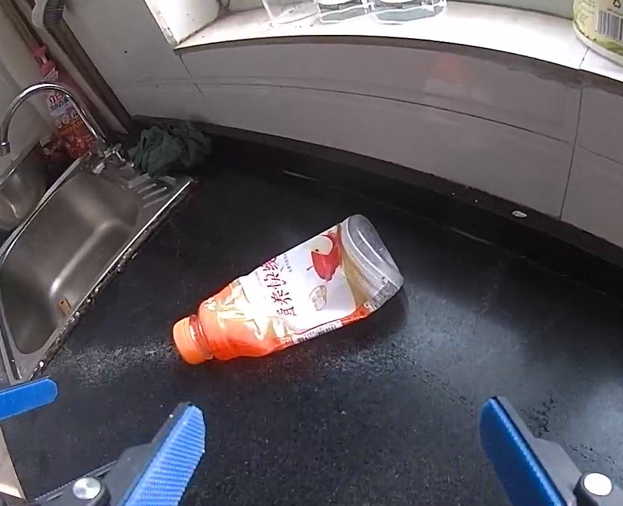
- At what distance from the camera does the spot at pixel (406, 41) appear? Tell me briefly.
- Roughly 247 mm.
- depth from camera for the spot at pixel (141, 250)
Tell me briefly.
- I'd estimate 484 mm.
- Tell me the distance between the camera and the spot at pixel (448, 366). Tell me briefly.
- About 271 mm from the camera.
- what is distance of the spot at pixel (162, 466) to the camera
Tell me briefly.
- The spot at pixel (162, 466) sits about 84 mm away.
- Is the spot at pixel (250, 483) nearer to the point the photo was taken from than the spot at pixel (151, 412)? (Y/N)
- Y
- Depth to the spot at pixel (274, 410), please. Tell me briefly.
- It's about 294 mm away.
